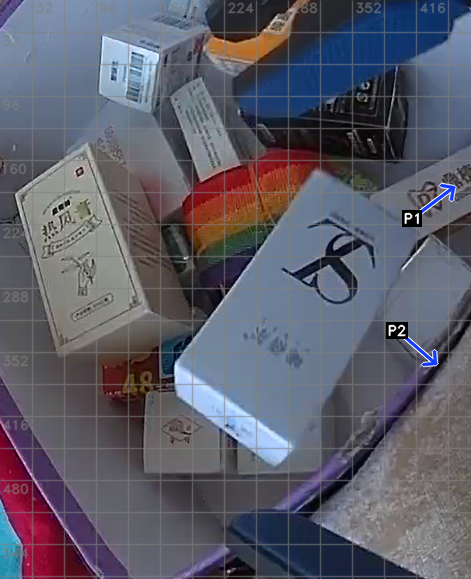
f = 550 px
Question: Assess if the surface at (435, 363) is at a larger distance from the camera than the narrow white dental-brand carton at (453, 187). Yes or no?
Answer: no

